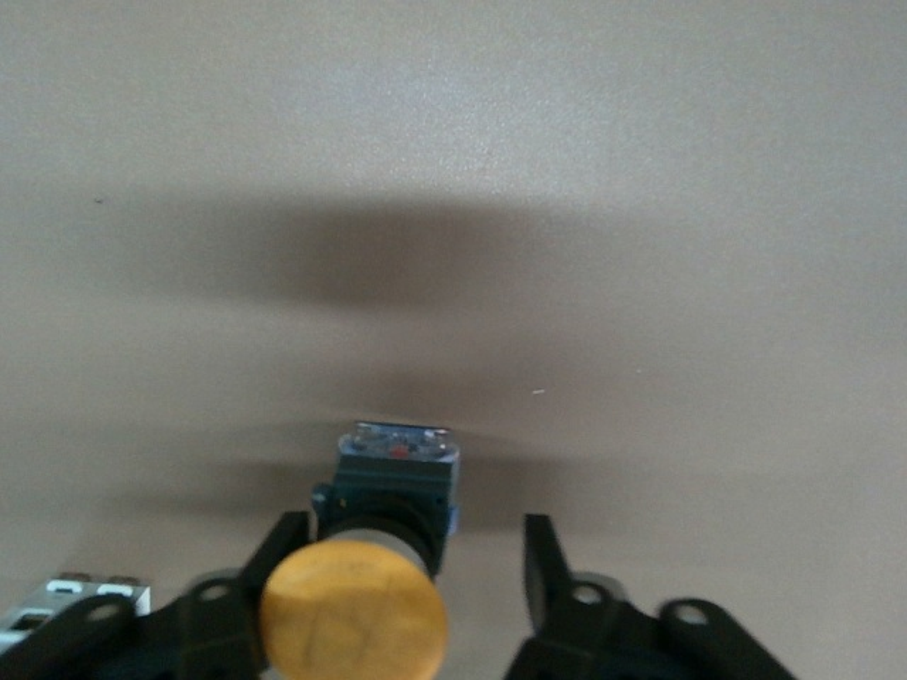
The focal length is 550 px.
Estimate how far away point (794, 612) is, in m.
0.202
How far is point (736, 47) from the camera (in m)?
0.155
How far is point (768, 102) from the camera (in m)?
0.159
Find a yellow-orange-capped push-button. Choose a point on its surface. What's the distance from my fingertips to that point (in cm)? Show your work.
Where the fingertips would meet: at (421, 541), depth ≈ 16.4 cm
Yellow-orange-capped push-button: at (350, 612), depth ≈ 10.6 cm
Forward = object depth - fingertip depth = 10.6 - 16.4 = -5.8 cm
Right of the fingertips ≈ -1.0 cm
Down from the fingertips ≈ -0.7 cm
Total distance = sqrt(forward^2 + right^2 + down^2) = sqrt((-5.8)^2 + (-1.0)^2 + (-0.7)^2) = 5.9 cm
